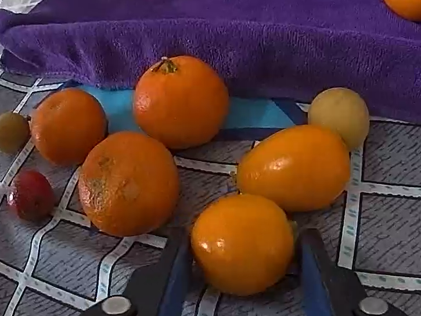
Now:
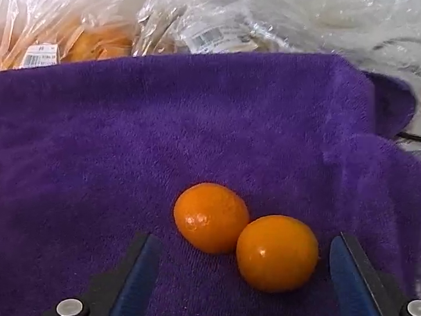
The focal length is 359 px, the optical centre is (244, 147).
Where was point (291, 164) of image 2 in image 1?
out of view
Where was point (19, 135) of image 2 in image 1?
out of view
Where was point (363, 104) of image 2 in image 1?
out of view
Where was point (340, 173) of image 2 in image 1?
out of view
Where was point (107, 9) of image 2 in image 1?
out of view
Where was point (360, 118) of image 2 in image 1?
out of view
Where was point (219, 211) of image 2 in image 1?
out of view
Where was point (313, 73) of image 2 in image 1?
out of view
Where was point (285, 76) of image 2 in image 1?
out of view
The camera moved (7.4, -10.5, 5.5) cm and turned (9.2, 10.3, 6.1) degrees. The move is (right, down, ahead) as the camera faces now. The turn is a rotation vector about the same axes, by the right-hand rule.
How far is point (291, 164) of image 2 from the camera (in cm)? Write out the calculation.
Match in image 1: out of view, so can't triangulate
Depth ≈ 20.6 cm
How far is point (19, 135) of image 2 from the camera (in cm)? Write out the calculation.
Match in image 1: out of view, so can't triangulate
Depth ≈ 24.4 cm
